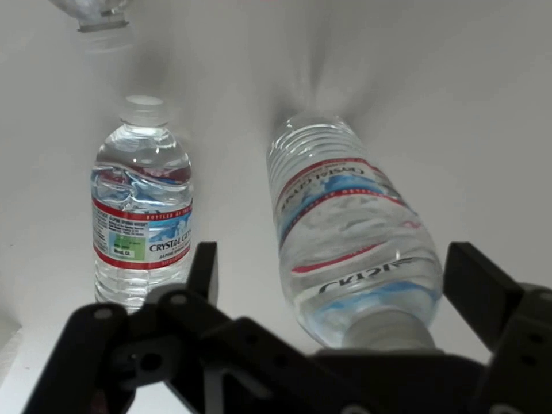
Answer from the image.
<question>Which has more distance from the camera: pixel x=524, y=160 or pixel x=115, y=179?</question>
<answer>Pixel x=524, y=160, it's more distant.</answer>
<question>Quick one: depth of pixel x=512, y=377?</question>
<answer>Depth: 0.081 meters.</answer>
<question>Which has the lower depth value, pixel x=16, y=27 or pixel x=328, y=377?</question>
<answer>Pixel x=328, y=377, it seems.</answer>
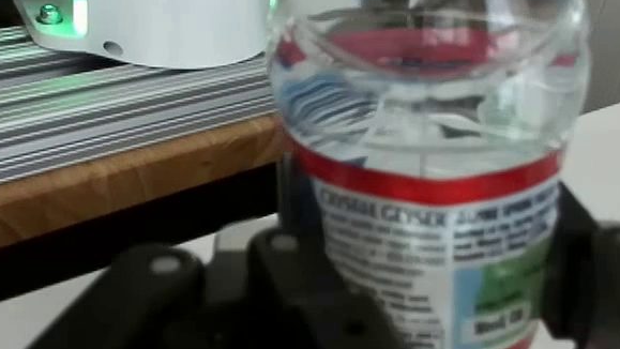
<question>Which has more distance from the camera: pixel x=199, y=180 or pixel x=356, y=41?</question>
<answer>Pixel x=199, y=180, it's more distant.</answer>
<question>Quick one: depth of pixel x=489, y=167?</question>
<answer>Depth: 0.130 meters.</answer>
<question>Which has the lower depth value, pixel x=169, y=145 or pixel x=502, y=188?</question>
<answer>Pixel x=502, y=188, it seems.</answer>
